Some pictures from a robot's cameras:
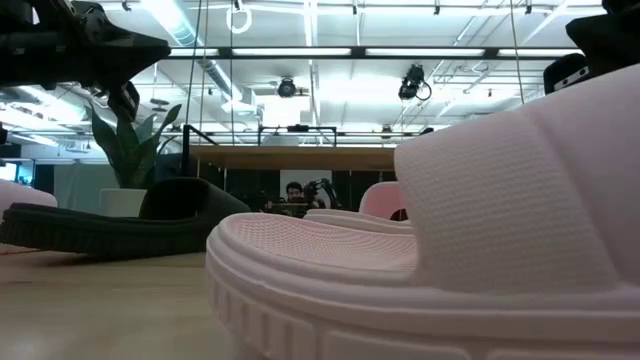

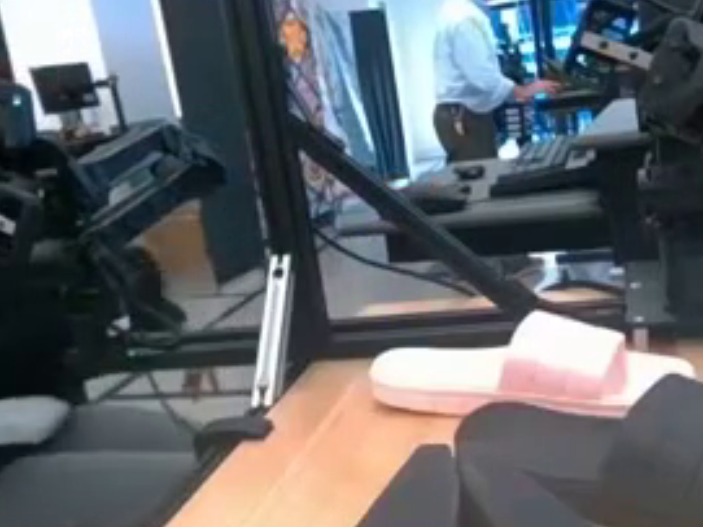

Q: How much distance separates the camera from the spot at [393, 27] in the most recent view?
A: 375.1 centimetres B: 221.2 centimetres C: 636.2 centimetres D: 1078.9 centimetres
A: A: 375.1 centimetres
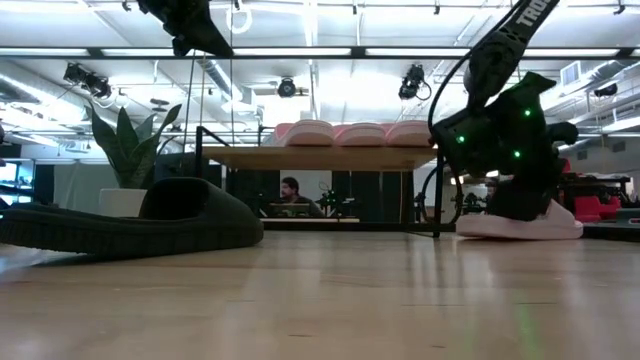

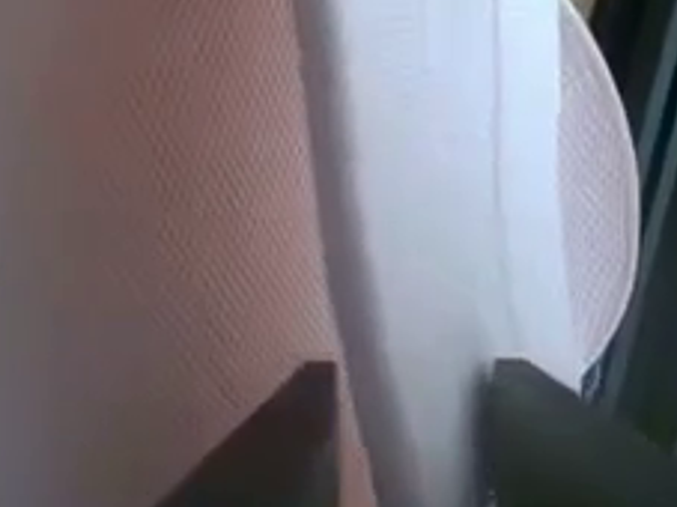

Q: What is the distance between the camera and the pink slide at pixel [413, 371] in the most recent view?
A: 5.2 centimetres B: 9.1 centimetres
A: B: 9.1 centimetres
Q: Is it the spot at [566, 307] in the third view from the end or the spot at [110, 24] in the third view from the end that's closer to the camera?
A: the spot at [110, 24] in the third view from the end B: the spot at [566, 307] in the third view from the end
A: B: the spot at [566, 307] in the third view from the end
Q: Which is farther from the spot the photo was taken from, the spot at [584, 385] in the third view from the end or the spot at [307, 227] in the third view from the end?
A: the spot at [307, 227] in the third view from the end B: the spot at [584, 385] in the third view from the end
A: A: the spot at [307, 227] in the third view from the end
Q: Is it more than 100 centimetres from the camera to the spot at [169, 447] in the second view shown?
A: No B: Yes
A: A: No
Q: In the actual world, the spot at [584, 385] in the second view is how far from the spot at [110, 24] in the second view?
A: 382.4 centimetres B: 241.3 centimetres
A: A: 382.4 centimetres
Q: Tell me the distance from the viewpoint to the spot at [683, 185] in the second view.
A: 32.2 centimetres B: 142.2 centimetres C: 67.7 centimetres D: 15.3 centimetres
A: C: 67.7 centimetres
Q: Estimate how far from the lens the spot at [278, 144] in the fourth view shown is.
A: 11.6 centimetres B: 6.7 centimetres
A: A: 11.6 centimetres
